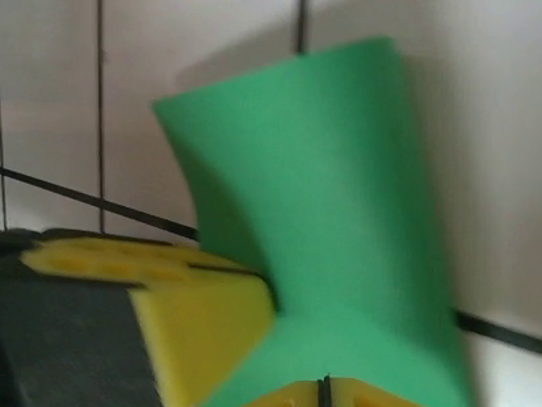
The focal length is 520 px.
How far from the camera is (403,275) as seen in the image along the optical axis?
0.115 meters

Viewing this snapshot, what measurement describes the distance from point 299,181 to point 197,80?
5.6 cm

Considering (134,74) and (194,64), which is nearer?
(194,64)

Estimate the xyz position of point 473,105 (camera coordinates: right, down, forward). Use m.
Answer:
(0.042, -0.020, 0.104)

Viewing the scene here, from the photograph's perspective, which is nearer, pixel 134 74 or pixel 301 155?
pixel 301 155

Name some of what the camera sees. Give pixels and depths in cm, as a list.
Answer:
- paper [315, 160]: 12.3 cm

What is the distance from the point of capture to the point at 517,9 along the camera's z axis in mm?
96

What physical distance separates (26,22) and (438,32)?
20.1 cm

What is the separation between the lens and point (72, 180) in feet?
0.744

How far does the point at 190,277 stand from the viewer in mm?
138

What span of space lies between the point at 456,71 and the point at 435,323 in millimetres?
54

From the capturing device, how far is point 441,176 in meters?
0.110

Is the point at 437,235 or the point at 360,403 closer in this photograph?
the point at 360,403

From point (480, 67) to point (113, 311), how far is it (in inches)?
3.79

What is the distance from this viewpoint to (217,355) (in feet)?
0.434

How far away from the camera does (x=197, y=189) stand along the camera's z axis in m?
0.166

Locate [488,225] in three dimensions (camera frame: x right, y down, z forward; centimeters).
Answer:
(4.5, 0.4, 10.4)

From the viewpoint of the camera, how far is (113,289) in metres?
0.122
